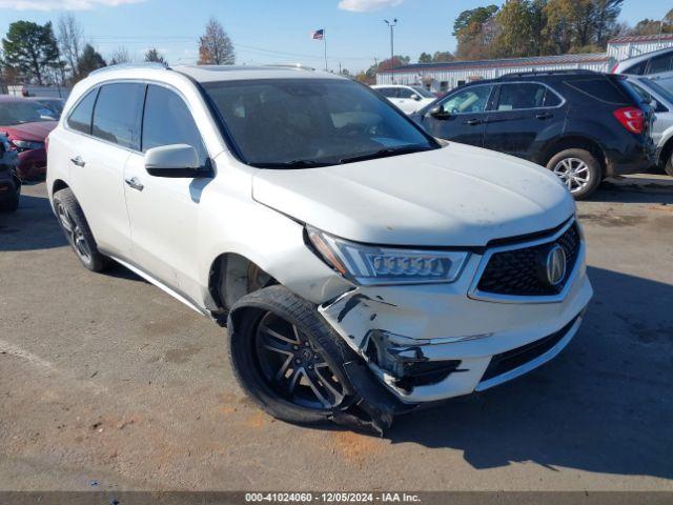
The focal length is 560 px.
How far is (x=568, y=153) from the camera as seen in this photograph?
7.66 meters

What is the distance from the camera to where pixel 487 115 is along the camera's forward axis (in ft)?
27.2

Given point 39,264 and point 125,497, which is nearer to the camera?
point 125,497

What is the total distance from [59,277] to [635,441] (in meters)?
4.95

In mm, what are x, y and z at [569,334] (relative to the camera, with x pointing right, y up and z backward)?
(1243, -435, -2969)

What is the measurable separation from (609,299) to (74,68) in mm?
74592

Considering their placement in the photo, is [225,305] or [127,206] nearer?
[225,305]

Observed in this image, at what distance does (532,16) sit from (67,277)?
83.6 metres

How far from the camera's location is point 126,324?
14.0 ft

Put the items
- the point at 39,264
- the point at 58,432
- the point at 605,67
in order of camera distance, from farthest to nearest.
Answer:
1. the point at 605,67
2. the point at 39,264
3. the point at 58,432

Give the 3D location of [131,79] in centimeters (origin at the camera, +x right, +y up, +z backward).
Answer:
(-156, 132, -423)

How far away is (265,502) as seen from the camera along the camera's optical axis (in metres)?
2.51

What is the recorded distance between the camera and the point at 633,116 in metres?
7.23

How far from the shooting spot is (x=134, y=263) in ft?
14.0

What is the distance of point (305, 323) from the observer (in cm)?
257

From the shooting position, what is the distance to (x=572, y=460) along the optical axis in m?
2.67

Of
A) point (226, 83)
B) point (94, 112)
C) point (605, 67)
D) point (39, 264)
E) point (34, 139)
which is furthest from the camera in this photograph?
point (605, 67)

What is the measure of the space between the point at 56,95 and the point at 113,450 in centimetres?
5123

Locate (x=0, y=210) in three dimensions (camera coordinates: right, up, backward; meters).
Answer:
(-4.93, 0.61, -8.16)

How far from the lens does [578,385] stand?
3.25 meters

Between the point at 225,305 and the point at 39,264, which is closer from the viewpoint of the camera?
the point at 225,305

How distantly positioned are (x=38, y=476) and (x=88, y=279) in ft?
9.34

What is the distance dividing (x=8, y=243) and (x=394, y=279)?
19.5 ft
